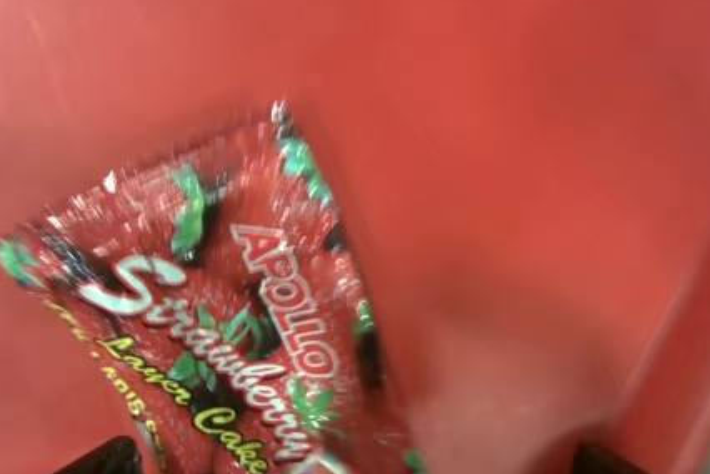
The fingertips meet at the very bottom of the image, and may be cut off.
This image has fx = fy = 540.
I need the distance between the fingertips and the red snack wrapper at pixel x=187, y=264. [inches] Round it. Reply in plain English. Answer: Distance is 2 in.
